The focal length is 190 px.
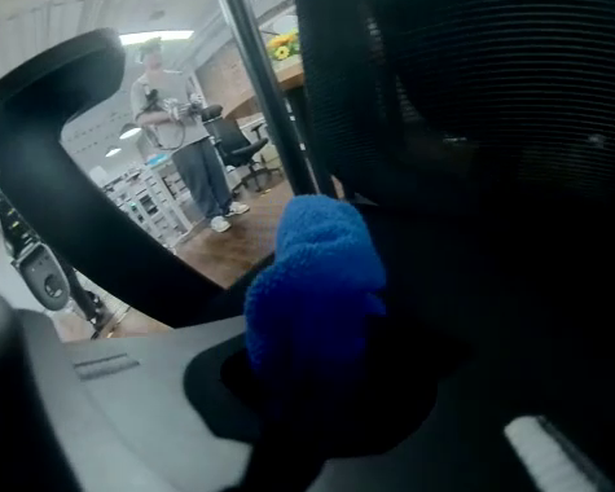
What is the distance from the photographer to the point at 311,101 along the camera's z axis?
0.14m

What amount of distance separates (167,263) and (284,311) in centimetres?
12.5

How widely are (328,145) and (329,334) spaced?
0.516ft

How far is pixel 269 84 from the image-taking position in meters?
0.25

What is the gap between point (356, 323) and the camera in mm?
73

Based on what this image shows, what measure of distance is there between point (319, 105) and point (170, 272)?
0.593 ft

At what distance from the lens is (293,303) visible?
0.07 m

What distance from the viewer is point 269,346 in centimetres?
6.8

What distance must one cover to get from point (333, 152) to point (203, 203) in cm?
152.2

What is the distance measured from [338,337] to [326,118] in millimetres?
154

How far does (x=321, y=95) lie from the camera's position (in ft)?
0.40

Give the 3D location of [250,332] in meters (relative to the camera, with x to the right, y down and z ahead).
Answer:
(-0.020, 0.031, 0.069)

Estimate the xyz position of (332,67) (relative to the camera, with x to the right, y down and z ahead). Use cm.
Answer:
(1.6, -11.8, 9.8)

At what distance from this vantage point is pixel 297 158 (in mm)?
327

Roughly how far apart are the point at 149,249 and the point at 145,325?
120.8 cm

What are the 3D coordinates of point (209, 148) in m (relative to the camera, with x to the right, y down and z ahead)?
(-0.769, -0.725, 1.294)

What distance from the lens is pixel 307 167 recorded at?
34.6 centimetres

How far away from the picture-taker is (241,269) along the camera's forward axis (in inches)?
41.64
